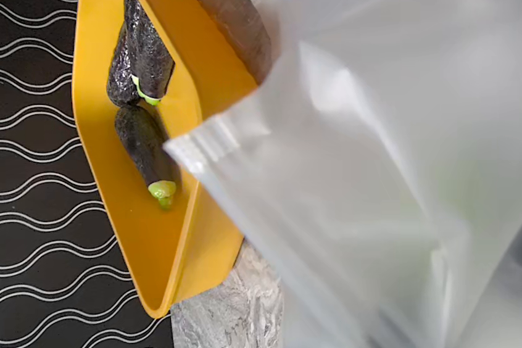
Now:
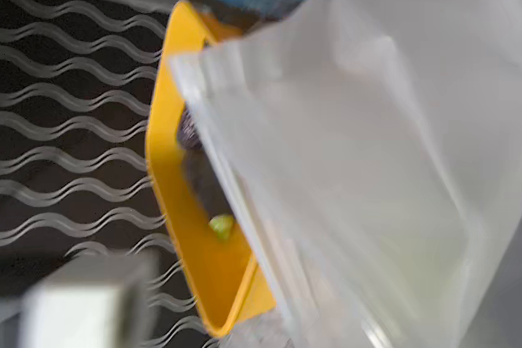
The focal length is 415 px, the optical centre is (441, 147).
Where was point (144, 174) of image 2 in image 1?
[73, 133]
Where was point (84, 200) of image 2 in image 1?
[4, 161]
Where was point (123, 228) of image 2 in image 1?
[54, 192]
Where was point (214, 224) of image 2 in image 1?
[154, 190]
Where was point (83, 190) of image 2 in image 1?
[1, 150]
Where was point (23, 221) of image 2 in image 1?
out of view
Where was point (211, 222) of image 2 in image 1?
[151, 188]
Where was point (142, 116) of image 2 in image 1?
[66, 68]
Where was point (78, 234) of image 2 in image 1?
out of view
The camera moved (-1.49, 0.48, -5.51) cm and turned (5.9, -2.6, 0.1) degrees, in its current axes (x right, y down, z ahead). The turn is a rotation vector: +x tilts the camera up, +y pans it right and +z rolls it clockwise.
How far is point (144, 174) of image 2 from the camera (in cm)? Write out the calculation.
Match in image 1: (73, 133)
Lens distortion: small
With the camera's turn undone = (73, 133) rotated by (-5.9, 2.6, -0.1) degrees = (105, 176)
Parallax in x = 105 - 144 = -39 px
Pixels from centre = 105 - 441 = -336 px
Depth = (focal length * move right - pixels from centre * move ahead) / parallax = (415 * (-1.49) - (-336) * (-5.51)) / (-39) = (-618.35 - 1851.36) / (-39) = -2469.71 / (-39) = 63.3 cm
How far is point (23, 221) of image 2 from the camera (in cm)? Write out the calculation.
Match in image 1: out of view, so can't triangulate
Depth: about 52.3 cm
